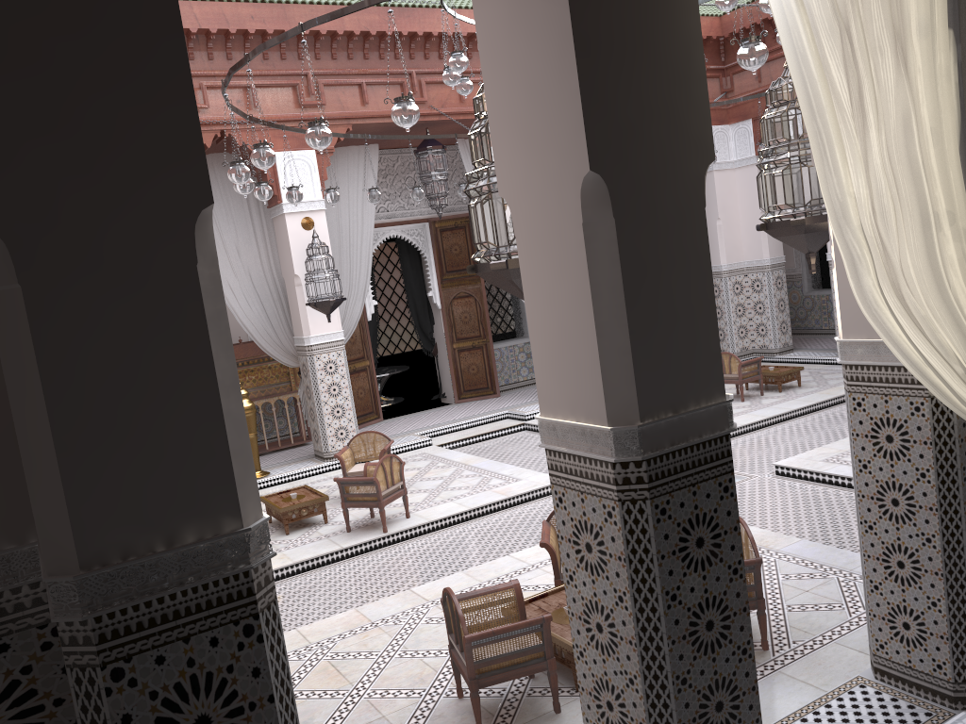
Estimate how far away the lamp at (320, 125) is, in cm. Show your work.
Endpoints: (304, 32), (310, 146)
Actual size ≈ 33.0 cm
Apparent size = √((310 − 304)² + (146 − 32)²) = 114 px
Focal length ≈ 840 px
Distance from the camera = focal length × actual size ÷ apparent size = 840 × 33.0 ÷ 114 = 243.2 cm
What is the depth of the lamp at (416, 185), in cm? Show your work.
Endpoints: (409, 139), (418, 203)
Actual size ≈ 35.5 cm
Apparent size = √((418 − 409)² + (203 − 139)²) = 65 px
Distance from the camera = focal length × actual size ÷ apparent size = 840 × 35.5 ÷ 65 = 458.8 cm
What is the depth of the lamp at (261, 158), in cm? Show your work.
Endpoints: (260, 113), (269, 199)
Actual size ≈ 36.3 cm
Apparent size = √((269 − 260)² + (199 − 113)²) = 86 px
Distance from the camera = focal length × actual size ÷ apparent size = 840 × 36.3 ÷ 86 = 354.6 cm
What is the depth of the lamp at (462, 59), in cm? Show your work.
Endpoints: (454, 22), (465, 96)
Actual size ≈ 33.1 cm
Apparent size = √((465 − 454)² + (96 − 22)²) = 75 px
Distance from the camera = focal length × actual size ÷ apparent size = 840 × 33.1 ÷ 75 = 370.7 cm
